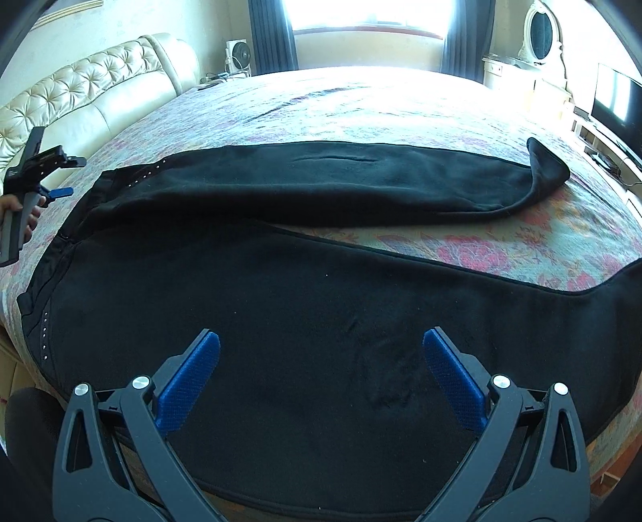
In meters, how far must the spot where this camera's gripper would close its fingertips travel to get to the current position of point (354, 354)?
0.031

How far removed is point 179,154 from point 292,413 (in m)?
0.428

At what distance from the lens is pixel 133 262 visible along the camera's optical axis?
209 millimetres

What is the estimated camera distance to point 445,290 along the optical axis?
0.533 ft

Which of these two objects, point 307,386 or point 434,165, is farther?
point 434,165

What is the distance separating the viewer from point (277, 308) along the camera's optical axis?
6.59 inches

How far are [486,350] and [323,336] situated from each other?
11.1 cm

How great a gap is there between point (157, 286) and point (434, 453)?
9.62 inches

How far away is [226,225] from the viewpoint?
0.746ft

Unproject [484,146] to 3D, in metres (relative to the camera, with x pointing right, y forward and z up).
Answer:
(0.268, 0.311, 0.187)

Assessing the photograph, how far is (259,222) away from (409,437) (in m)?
0.209

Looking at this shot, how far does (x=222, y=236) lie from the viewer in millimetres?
219

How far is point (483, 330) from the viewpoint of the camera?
0.453 feet

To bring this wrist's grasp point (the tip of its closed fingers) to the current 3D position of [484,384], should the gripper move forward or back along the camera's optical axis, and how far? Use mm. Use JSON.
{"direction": "back", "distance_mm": 67}

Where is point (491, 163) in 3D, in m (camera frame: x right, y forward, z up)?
(0.243, 0.273, 0.139)

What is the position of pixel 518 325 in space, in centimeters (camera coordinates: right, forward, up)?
(14.4, 13.4, -4.8)

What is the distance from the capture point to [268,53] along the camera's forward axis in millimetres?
2116

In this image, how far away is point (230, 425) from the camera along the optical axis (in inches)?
4.55

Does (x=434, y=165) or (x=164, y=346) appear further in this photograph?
(x=434, y=165)

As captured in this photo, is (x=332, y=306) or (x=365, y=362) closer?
(x=365, y=362)

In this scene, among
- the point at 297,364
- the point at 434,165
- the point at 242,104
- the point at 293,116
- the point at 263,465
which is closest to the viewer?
the point at 263,465

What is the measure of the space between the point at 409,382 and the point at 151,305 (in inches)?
8.11

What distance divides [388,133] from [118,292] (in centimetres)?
41.5

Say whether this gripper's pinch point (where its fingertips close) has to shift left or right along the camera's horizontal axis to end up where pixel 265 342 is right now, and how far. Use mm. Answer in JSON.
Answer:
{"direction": "left", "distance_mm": 37}

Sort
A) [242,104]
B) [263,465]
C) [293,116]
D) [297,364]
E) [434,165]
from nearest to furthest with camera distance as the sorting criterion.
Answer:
[263,465]
[297,364]
[434,165]
[293,116]
[242,104]

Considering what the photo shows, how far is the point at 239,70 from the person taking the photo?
6.566 feet

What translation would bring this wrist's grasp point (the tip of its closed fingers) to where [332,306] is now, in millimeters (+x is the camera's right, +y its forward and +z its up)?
(6, 36, 5)
